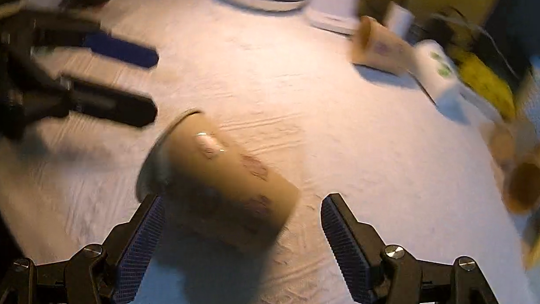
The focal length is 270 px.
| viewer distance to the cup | 137 millimetres |
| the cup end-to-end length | 84 millimetres |
